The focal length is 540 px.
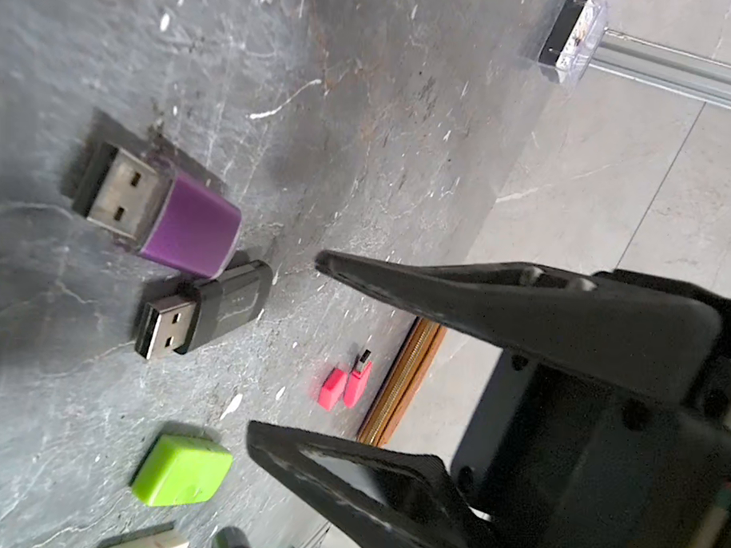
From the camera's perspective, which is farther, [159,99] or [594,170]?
[594,170]

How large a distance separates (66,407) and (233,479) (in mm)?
150

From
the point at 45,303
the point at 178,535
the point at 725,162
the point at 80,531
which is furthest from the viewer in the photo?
the point at 725,162

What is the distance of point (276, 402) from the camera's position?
0.803 feet

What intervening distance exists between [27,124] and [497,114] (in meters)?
0.432

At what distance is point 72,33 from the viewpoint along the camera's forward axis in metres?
0.068

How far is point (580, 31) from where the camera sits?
52.6 centimetres

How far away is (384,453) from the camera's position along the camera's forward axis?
154mm

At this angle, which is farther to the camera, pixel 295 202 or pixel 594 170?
pixel 594 170

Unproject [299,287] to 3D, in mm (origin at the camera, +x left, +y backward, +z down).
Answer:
(26, -203, 5)

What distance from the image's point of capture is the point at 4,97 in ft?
0.203

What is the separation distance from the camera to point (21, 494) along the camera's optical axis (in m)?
0.097

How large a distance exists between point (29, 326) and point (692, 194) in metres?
0.922

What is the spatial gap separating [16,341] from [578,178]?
89.2 cm

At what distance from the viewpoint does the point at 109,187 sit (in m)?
0.078

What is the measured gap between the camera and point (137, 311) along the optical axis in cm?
11.0

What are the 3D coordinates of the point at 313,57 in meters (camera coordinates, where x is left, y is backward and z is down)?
(0.014, -0.136, -0.050)

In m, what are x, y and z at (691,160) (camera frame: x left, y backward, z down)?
(-0.427, -0.866, -0.142)

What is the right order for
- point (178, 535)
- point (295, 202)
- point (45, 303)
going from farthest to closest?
point (178, 535)
point (295, 202)
point (45, 303)

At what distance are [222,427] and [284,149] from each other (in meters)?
0.102

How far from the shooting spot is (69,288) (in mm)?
87

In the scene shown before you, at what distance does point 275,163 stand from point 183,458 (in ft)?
0.273
